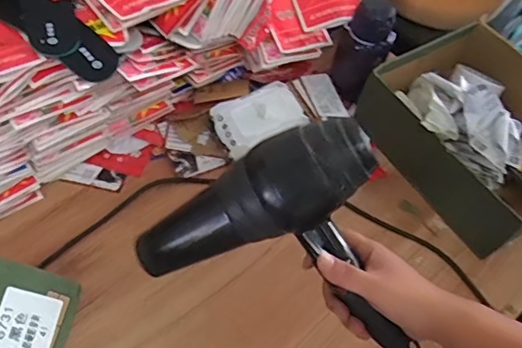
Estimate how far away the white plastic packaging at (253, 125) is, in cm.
82.5
